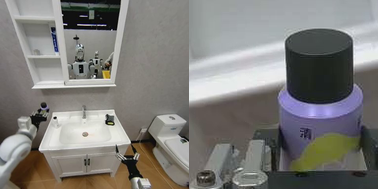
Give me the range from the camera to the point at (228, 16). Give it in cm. 56.5 centimeters.
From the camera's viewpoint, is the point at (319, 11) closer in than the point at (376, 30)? No.
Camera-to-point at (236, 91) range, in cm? 46.5 centimeters.
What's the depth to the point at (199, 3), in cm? 56.2 centimeters.
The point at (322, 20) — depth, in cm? 55.9 centimeters.
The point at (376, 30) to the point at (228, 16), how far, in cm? 21.8 centimeters.
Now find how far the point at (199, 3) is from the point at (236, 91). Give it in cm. 17.6 centimeters.
